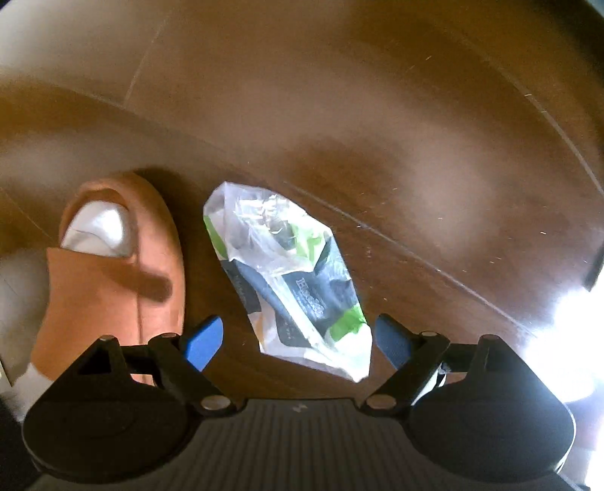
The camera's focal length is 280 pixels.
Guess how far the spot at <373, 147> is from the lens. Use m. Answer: Roughly 0.146 metres from the viewpoint.
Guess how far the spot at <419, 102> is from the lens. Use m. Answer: Roughly 0.133 metres from the viewpoint.
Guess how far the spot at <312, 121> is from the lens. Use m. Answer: Roughly 0.147 metres from the viewpoint.
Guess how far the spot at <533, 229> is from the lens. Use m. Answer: Roughly 0.143 metres from the viewpoint.
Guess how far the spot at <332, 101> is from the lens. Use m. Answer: Roughly 0.140 metres from the viewpoint.
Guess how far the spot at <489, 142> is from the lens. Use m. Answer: Roughly 0.133 metres from the viewpoint.
